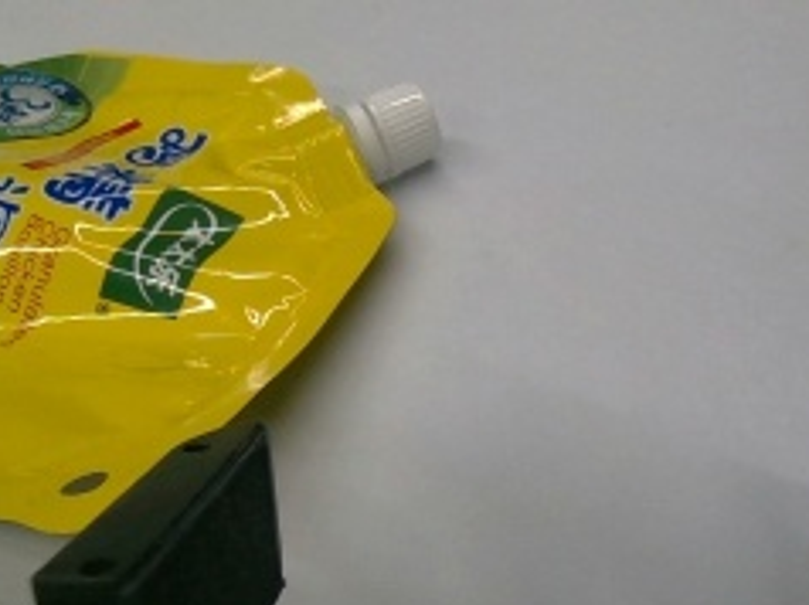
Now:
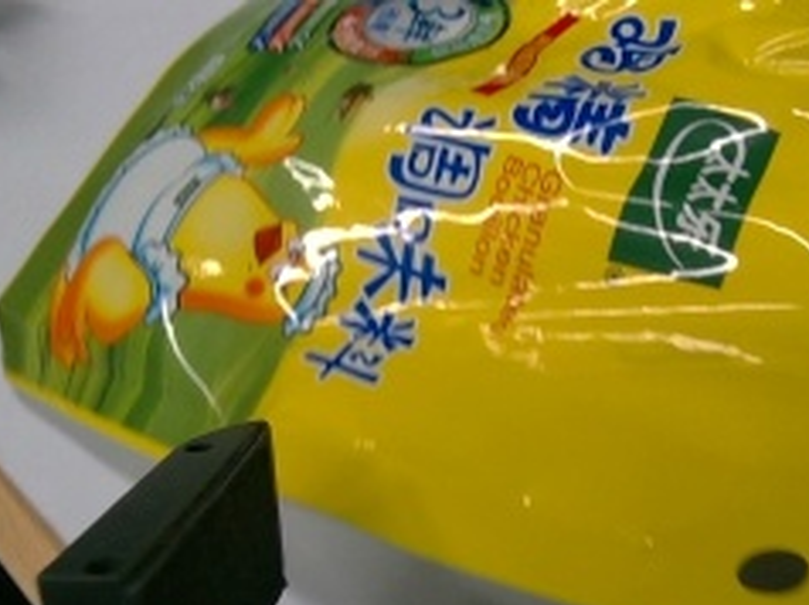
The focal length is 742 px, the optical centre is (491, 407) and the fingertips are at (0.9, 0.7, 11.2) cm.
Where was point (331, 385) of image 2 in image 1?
out of view
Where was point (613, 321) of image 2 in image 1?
[97, 342]
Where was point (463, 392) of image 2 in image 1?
out of view
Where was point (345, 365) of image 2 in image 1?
out of view
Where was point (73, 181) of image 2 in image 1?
out of view
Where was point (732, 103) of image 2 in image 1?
[215, 195]
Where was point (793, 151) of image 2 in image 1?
[249, 231]
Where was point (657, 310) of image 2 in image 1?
[130, 336]
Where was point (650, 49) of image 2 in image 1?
[182, 152]
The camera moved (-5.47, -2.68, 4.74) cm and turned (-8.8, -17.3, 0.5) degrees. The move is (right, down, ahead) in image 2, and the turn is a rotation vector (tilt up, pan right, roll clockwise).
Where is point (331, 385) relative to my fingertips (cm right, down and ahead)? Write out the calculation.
Match in image 1: out of view, so can't triangulate
Depth by eye: about 13.9 cm
Right of the camera = (x - centre x) * depth / focal length = (331 - 491) * 13.9 / 742 = -3.0 cm
Down from the camera = (y - centre y) * depth / focal length = (385 - 407) * 13.9 / 742 = -0.4 cm
Offset = (right, down, depth) - fingertips = (-3.0, -0.4, 13.9) - (0.9, 0.7, 11.2) = (-3.9, -1.1, 2.7) cm
If I closed now, would that point be between the fingertips? no
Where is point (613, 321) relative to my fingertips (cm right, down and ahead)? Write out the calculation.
Match in image 1: (97, 342)
Lens distortion: small
Without the rotation = (97, 342) rotated by (8.8, 17.3, -0.5) degrees = (345, 239)
Shift in x = 345 - 613 = -268 px
Pixels from centre = 345 - 491 = -146 px
Depth = (focal length * move right - pixels from centre * move ahead) / shift = (742 * (-5.47) - (-146) * 4.74) / (-268) = (-4058.74 - (-692.04)) / (-268) = -3366.7 / (-268) = 12.6 cm
Right of the camera = (x - centre x) * depth / focal length = (613 - 491) * 12.6 / 742 = 2.1 cm
Down from the camera = (y - centre y) * depth / focal length = (321 - 407) * 12.6 / 742 = -1.5 cm
Offset = (right, down, depth) - fingertips = (2.1, -1.5, 12.6) - (0.9, 0.7, 11.2) = (1.2, -2.2, 1.4) cm
If I closed now, would that point be between the fingertips? no
